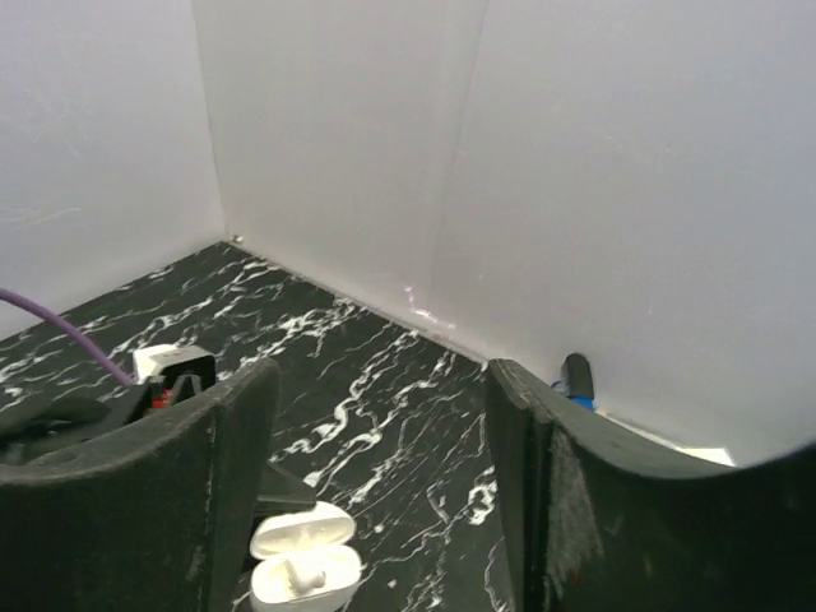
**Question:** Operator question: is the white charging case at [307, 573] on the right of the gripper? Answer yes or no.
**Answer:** no

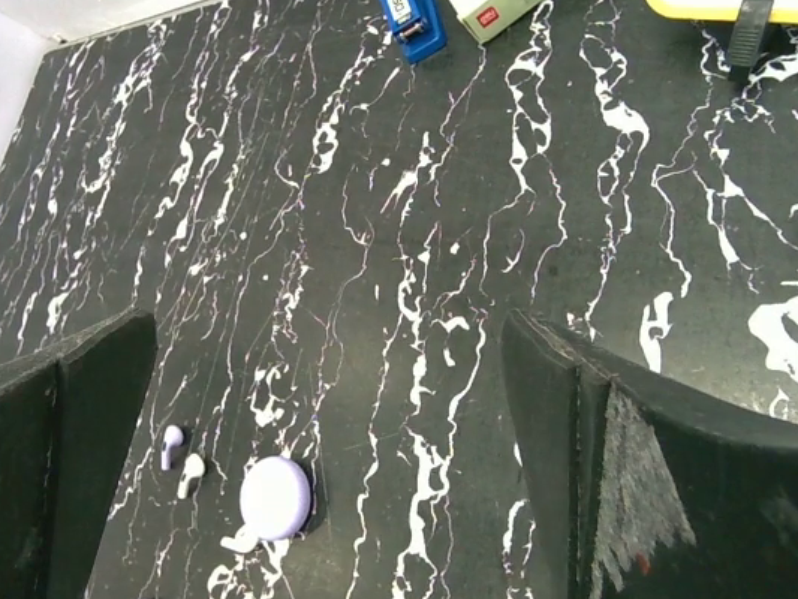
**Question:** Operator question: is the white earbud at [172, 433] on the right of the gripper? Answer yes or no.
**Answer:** no

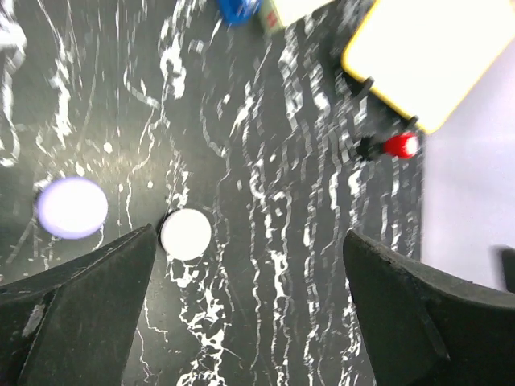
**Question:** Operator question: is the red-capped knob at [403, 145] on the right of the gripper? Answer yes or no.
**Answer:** yes

